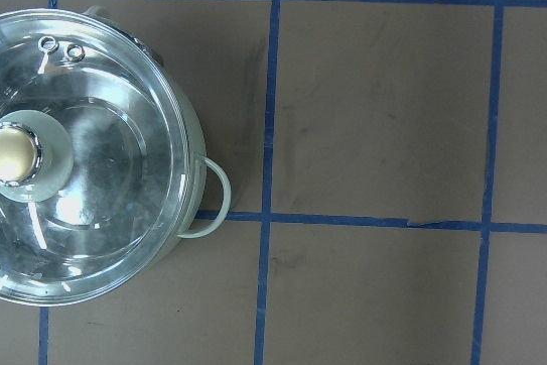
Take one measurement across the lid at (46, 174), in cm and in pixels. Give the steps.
Physical span: about 24.0 cm
Opposite edges: (32, 10), (57, 304)
Span in the image = sqrt((57 - 32)^2 + (304 - 10)^2) = 295 px
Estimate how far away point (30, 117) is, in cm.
34.3
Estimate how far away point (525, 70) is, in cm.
49.4
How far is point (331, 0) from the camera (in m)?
0.498
